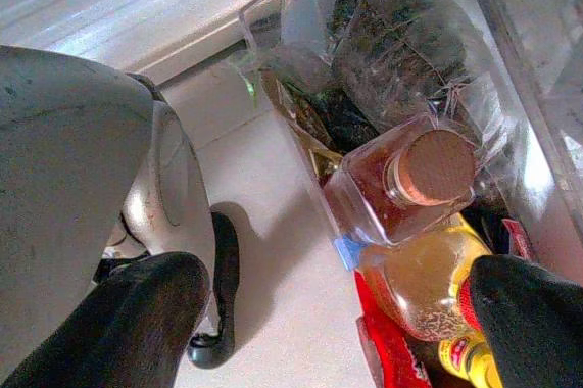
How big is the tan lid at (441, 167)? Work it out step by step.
Physical span: about 3.7 cm
Endpoints: (395, 167), (474, 167)
Apparent span = 474 - 395 = 79 px
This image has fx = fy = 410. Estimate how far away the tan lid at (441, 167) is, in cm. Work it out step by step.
Distance from the camera = focal length * physical span / apparent span = 410 * 3.7 / 79 = 19.2 cm
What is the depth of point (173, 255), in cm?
9.4
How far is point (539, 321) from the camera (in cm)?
7.4
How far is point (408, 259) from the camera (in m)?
0.294
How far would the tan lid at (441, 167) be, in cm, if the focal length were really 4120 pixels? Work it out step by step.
Distance from the camera = focal length * physical span / apparent span = 4120 * 3.7 / 79 = 193.0 cm
